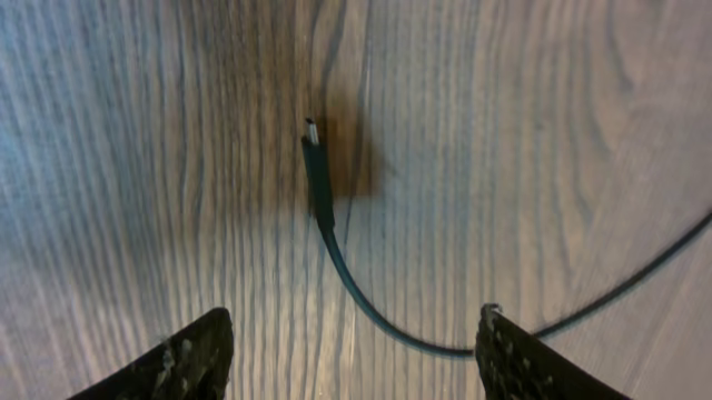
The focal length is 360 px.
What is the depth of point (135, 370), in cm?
6.1
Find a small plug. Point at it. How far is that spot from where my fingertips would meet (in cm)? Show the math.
Where the fingertips would meet: at (353, 328), depth ≈ 9.5 cm
Small plug: at (313, 145), depth ≈ 12.4 cm
Forward = object depth - fingertip depth = 12.4 - 9.5 = 2.9 cm
Right of the fingertips ≈ -1.4 cm
Down from the fingertips ≈ -5.3 cm
Distance = √(forward² + right² + down²) = √(2.9² + (-1.4)² + (-5.3)²) = 6.2 cm
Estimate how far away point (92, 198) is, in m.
0.113
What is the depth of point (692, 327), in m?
0.252
